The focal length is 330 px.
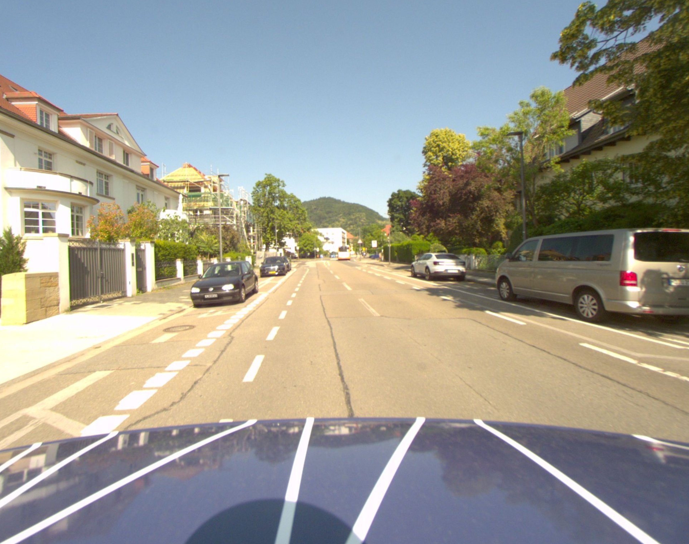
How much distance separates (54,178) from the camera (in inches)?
571

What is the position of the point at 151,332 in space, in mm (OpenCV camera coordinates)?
(-4862, 1497, 7757)

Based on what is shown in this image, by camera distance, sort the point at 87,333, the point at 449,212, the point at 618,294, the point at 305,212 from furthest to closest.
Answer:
the point at 305,212, the point at 449,212, the point at 87,333, the point at 618,294

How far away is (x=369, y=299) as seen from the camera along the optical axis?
472 inches

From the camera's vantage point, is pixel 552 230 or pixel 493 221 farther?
pixel 493 221

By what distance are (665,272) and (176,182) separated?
45859 mm

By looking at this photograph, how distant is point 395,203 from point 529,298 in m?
51.1

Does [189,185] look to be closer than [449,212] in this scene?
No

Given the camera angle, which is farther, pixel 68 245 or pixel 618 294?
pixel 68 245

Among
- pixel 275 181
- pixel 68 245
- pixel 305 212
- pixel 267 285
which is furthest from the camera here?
pixel 305 212

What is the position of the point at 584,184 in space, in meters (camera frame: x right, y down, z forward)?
(10.75, -4.00, 15.98)

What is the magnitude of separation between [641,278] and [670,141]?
4.92 metres

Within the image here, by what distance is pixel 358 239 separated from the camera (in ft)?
197

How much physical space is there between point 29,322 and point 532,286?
12.9 metres

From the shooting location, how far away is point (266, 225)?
64.1m

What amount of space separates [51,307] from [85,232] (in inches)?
437

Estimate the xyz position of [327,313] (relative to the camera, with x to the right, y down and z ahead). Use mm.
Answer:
(-558, 1163, 9396)

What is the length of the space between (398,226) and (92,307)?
173 ft

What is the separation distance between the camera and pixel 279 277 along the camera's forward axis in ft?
76.7

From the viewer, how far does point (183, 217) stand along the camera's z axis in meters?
29.5

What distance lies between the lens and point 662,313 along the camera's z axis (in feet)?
21.5

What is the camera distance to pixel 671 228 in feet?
30.2

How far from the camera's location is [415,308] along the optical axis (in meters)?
10.1
